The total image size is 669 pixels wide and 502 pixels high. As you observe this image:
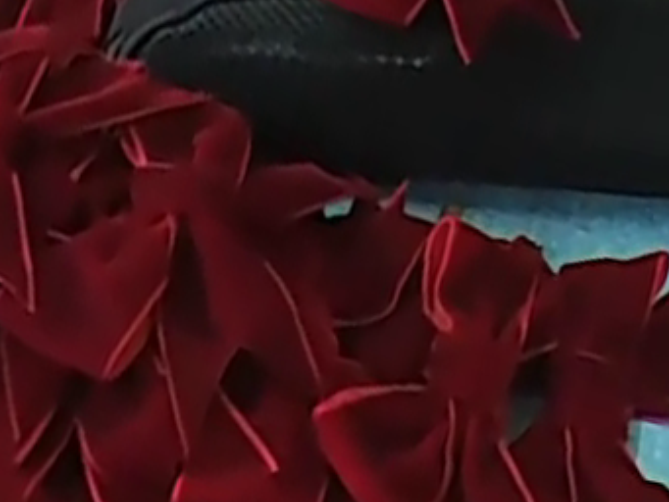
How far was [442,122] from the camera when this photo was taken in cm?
45.6

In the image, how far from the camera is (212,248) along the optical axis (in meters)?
0.365

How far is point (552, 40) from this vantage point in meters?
0.428

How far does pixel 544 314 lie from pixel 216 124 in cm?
11.9

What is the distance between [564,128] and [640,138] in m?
0.027

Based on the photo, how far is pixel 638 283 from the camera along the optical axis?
41.6cm

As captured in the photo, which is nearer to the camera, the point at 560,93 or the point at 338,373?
the point at 338,373

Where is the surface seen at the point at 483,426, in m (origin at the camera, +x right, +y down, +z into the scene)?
(0.042, 0.050, 0.367)

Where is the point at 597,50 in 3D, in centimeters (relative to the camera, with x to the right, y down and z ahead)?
(8.9, -6.8, 43.2)

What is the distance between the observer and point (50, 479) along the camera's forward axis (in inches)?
14.64

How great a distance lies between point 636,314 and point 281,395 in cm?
12.6

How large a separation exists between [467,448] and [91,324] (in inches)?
4.28

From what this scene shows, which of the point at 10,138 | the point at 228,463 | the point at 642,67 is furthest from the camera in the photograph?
the point at 642,67

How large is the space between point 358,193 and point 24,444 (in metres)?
0.130

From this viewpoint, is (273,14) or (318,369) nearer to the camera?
(318,369)

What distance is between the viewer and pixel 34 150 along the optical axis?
1.288 ft

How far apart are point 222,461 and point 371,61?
0.163m

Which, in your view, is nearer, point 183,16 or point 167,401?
point 167,401

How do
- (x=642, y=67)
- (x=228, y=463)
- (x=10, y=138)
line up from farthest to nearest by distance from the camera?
(x=642, y=67) → (x=10, y=138) → (x=228, y=463)

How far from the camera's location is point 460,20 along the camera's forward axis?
1.400 feet

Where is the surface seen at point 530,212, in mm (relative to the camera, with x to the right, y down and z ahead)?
(71, -14, 468)

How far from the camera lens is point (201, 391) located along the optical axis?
1.146 feet

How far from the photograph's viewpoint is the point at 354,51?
1.466ft
